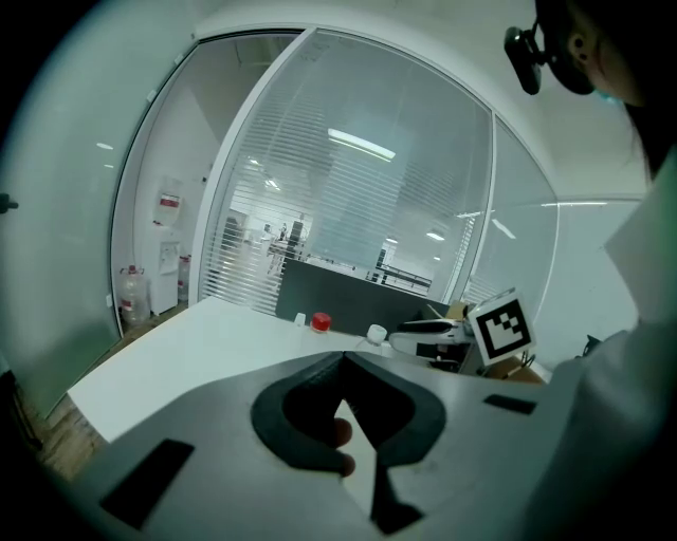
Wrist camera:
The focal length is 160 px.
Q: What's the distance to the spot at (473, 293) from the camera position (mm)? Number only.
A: 733
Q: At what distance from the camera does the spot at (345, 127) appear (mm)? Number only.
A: 539
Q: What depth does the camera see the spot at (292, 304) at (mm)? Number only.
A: 594
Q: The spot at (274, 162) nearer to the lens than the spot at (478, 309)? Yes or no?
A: No
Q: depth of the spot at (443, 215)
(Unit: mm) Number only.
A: 663
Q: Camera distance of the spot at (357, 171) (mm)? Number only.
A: 593
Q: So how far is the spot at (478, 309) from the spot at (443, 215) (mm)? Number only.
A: 689
